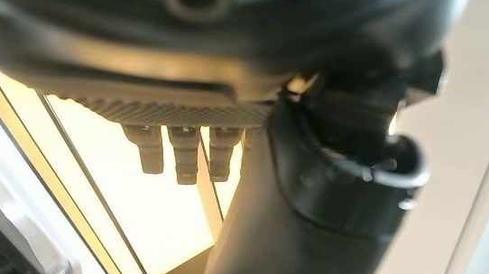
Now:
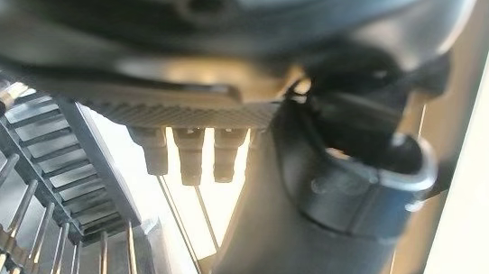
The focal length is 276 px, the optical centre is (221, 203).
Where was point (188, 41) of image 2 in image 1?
on the gripper
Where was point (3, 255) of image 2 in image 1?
out of view
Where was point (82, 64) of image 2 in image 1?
on the gripper
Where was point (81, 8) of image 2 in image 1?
on the gripper
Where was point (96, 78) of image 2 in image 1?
on the gripper
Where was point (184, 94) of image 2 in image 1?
on the gripper
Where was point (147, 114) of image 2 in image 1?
on the gripper
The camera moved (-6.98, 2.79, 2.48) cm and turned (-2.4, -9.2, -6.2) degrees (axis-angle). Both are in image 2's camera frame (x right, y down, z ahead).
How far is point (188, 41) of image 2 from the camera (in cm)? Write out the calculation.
Match in image 1: it moves with the camera, so can't triangulate
Depth ≈ 4.9 cm
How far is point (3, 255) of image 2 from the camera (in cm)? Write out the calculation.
Match in image 1: out of view, so can't triangulate
Depth ≈ 20.6 cm
